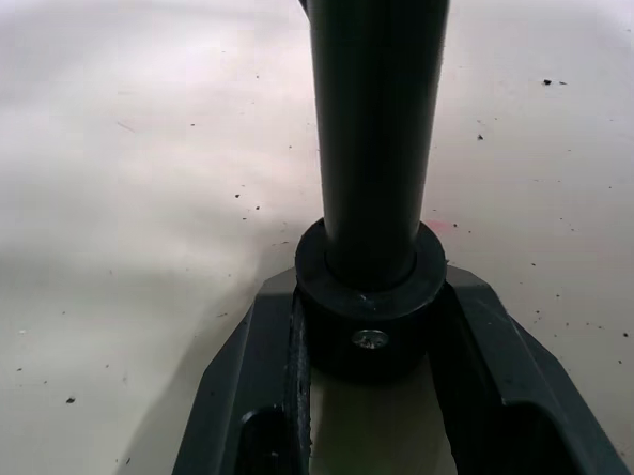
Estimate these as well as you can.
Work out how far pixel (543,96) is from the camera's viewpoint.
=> 6.7 inches
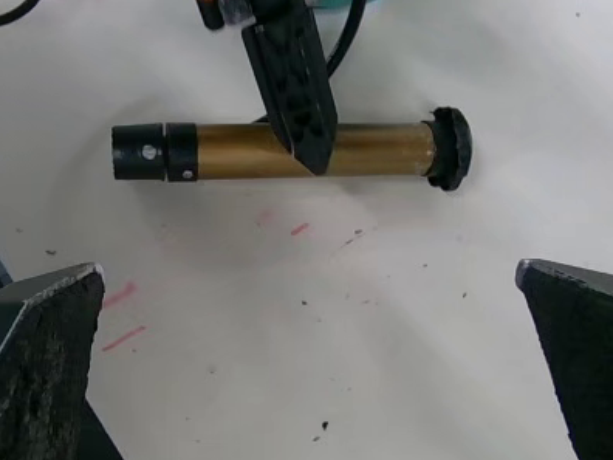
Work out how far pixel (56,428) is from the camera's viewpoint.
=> 3.0 inches
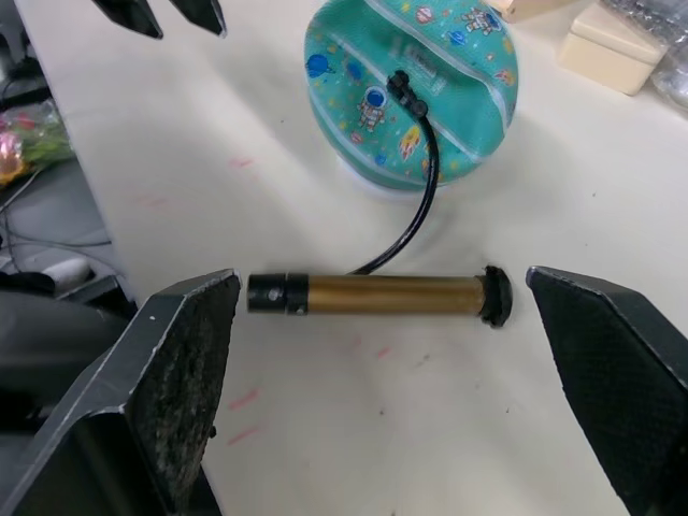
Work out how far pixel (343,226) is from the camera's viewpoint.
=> 13.9 inches
